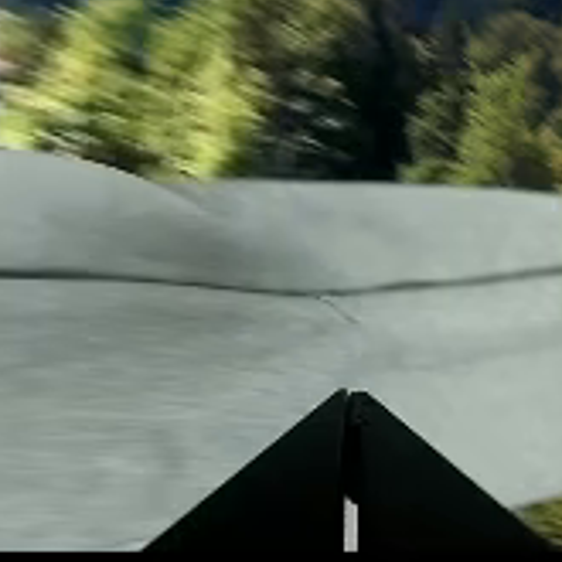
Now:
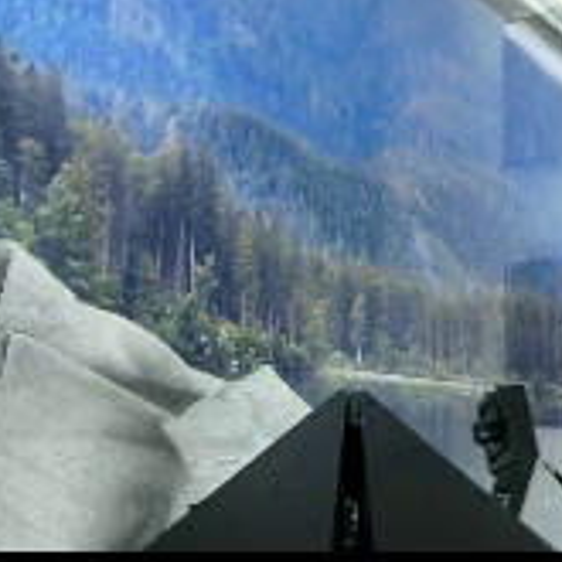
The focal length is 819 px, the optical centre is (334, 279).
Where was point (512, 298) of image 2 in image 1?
out of view
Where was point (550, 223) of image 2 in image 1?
out of view
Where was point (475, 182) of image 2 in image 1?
out of view
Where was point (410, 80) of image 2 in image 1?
out of view
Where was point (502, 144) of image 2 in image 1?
out of view
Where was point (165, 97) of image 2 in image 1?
out of view
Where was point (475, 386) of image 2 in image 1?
out of view
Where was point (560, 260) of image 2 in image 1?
out of view
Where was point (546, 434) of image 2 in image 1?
out of view
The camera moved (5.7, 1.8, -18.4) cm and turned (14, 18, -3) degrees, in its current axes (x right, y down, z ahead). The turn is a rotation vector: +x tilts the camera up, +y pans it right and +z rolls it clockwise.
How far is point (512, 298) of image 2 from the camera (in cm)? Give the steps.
Same point in image 1: out of view, so can't triangulate
Estimated depth: about 103.8 cm
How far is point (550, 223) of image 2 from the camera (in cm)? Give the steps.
Same point in image 1: out of view, so can't triangulate
Estimated depth: about 112.8 cm
